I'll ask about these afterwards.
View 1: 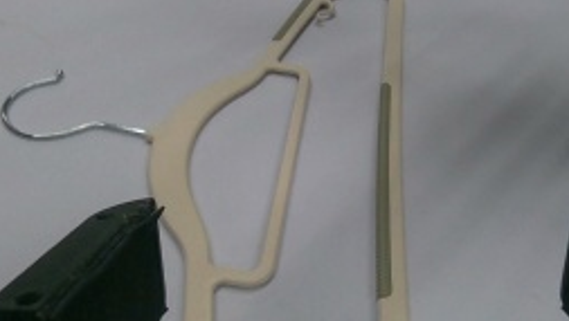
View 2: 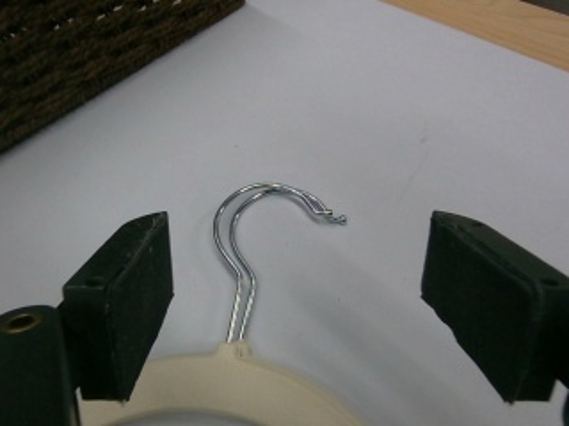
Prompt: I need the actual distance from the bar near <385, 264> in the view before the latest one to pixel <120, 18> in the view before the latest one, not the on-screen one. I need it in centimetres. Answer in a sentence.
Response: The real-world distance between the bar near <385, 264> in the view before the latest one and pixel <120, 18> in the view before the latest one is approximately 23.7 cm.

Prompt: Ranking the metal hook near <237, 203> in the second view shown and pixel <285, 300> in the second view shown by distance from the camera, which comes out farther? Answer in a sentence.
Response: Of the pair the metal hook near <237, 203> in the second view shown and pixel <285, 300> in the second view shown, the one farther out is the metal hook near <237, 203> in the second view shown.

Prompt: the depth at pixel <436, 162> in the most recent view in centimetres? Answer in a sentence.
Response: Pixel <436, 162> in the most recent view appears at a camera distance of 19.6 cm.

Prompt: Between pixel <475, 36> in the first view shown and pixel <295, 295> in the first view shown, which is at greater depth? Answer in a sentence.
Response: From the camera's viewpoint, the farther of pixel <475, 36> in the first view shown and pixel <295, 295> in the first view shown is pixel <475, 36> in the first view shown.

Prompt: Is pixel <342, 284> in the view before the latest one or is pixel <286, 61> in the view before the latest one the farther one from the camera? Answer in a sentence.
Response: Of pixel <342, 284> in the view before the latest one and pixel <286, 61> in the view before the latest one, the one sitting further away is pixel <286, 61> in the view before the latest one.

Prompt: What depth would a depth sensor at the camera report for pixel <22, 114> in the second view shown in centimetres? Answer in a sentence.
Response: Relative to the camera, pixel <22, 114> in the second view shown sits at a depth of 19.9 cm.

